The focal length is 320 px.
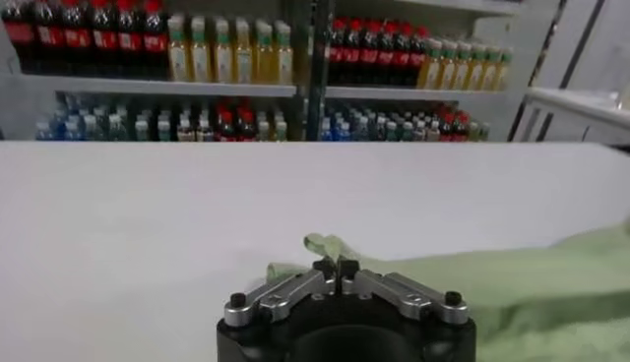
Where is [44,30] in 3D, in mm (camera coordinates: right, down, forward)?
(-816, -456, 956)

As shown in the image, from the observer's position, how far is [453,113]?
5.053 ft

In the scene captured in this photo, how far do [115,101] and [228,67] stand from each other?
0.51 meters

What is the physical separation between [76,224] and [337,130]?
112.6cm

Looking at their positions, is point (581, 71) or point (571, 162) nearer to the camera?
point (571, 162)

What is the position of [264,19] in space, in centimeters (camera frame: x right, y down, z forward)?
(-22.5, -68.9, 134.5)

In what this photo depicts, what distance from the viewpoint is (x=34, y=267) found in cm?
27.4

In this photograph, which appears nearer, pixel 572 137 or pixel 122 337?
pixel 122 337

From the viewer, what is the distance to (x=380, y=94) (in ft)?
4.29

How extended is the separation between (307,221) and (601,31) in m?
2.67

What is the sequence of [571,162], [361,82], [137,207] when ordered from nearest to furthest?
[137,207] → [571,162] → [361,82]

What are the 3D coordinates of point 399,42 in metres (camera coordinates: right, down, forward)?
(0.322, -0.562, 1.281)

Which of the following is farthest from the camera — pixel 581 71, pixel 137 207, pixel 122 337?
pixel 581 71

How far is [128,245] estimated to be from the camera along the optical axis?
1.013 ft

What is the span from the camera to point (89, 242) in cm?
30.5

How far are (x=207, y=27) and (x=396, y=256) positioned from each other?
1.10m

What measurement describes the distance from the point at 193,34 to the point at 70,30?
0.35 metres

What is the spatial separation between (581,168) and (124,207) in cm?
75.8

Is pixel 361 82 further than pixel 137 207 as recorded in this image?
Yes

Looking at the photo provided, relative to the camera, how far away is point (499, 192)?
48.6cm

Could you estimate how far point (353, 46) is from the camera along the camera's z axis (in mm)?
1237

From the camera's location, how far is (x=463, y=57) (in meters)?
1.36

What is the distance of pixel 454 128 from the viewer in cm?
148.6
